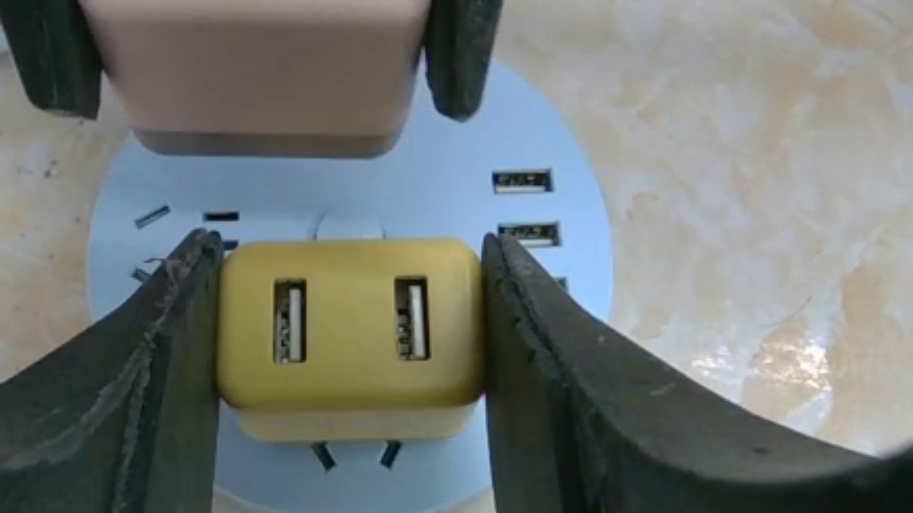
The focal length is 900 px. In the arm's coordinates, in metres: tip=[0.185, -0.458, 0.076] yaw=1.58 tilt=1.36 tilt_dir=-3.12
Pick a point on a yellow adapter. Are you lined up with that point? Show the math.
Yellow adapter: pixel (351, 313)
Where the gripper would land if it went straight down: (356, 258)
Error right in the picture ≈ 0.000 m
Error up in the picture ≈ -0.013 m
Picture right, in the arm's axes = (cos(yaw), sin(yaw)) = (cos(1.58), sin(1.58)) = (-0.009, 1.000)
Picture up, in the arm's axes = (-sin(yaw), cos(yaw)) = (-1.000, -0.009)
Move = error right · picture right + error up · picture up = 0.000 · (-0.009, 1.000) + (-0.013) · (-1.000, -0.009) = (0.013, 0.000) m
Goal = tip + move = (0.185, -0.458) + (0.013, 0.000) = (0.198, -0.458) m
Length of the move = √(0.013² + 0.000²) = 0.013 m
Lined up (within 0.02 m)? 0.013 < 0.02, so yes
